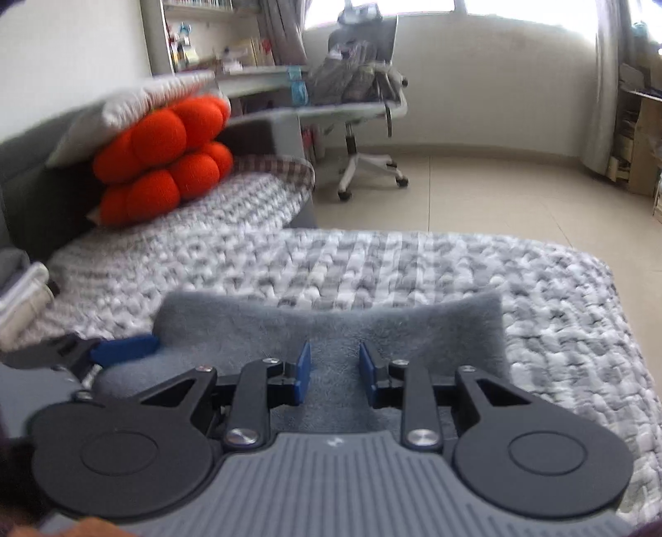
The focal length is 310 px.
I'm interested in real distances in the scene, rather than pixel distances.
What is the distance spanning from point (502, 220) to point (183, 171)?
1.217 meters

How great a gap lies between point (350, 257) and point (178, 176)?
1.590 ft

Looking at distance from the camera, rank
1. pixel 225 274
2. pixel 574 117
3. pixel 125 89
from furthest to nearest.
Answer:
pixel 574 117
pixel 125 89
pixel 225 274

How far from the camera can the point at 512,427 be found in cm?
5.2

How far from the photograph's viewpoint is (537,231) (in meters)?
1.078

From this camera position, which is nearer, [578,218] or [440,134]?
[578,218]

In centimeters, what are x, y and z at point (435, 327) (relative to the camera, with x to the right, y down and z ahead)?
(5.6, 2.9, 16.0)

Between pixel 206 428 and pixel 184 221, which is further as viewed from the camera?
pixel 184 221

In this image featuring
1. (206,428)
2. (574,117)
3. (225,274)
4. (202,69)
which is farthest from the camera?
(574,117)

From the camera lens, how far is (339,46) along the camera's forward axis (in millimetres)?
1360

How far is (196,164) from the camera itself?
0.605 meters

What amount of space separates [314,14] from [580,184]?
214.5 centimetres

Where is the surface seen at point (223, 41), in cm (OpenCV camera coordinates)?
(-74.4, -160.2, 156.2)

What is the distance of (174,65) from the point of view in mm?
1074

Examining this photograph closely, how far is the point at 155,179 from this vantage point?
55.7cm

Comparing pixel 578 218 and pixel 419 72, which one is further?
pixel 419 72

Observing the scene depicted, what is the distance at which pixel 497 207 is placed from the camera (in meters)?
1.276

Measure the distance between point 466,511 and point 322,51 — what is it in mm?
2351

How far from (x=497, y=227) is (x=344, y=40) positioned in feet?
4.476

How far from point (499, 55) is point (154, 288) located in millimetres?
2311

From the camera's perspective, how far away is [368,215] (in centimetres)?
134.1

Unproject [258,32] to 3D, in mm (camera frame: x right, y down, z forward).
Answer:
(-533, -1747, 1668)

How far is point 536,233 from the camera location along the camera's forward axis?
106.7 cm
